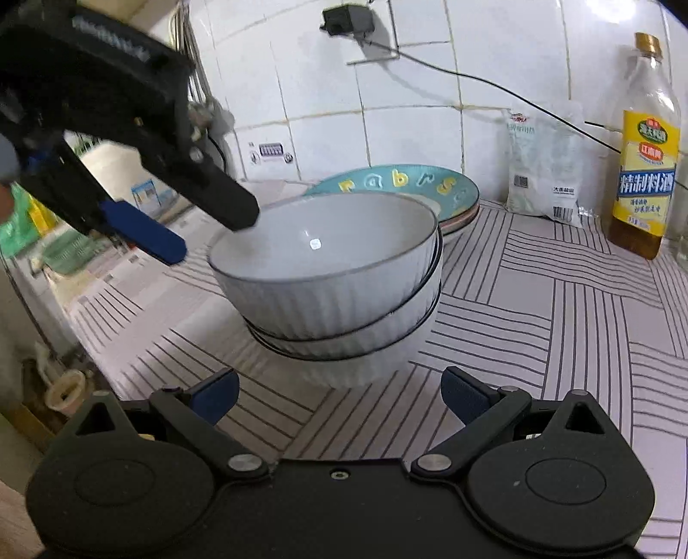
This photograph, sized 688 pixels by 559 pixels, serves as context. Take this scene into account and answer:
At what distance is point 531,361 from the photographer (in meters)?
0.186

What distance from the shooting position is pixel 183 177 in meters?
0.106

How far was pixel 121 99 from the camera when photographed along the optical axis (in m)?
0.071

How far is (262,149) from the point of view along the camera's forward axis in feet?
1.859

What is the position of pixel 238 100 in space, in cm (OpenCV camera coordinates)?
(-19.9, -38.3, 51.7)

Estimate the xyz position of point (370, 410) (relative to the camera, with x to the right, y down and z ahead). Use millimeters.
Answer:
(18, 68, 184)

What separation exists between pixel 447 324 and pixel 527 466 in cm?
18.5

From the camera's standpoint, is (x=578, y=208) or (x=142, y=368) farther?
(x=578, y=208)

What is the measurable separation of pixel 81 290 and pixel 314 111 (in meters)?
0.492

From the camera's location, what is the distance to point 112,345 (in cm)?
27.7

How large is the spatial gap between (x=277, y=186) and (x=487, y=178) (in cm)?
36.4

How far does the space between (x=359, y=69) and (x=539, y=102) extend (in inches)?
9.99

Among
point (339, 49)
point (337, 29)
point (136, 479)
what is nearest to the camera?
point (136, 479)

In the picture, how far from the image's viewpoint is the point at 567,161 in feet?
0.895

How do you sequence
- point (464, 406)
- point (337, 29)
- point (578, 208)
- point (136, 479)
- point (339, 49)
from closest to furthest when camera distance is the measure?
1. point (136, 479)
2. point (464, 406)
3. point (337, 29)
4. point (578, 208)
5. point (339, 49)

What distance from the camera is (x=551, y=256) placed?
10.69 inches

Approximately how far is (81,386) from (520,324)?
1738 millimetres

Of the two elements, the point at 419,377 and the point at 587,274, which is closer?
the point at 419,377

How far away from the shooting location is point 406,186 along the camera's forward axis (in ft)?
1.277

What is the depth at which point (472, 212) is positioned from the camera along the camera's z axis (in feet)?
0.894

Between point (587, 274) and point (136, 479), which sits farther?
point (587, 274)

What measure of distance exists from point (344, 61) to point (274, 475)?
501 millimetres

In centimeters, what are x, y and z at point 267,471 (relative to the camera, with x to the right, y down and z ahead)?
(-1.4, 3.4, 5.4)
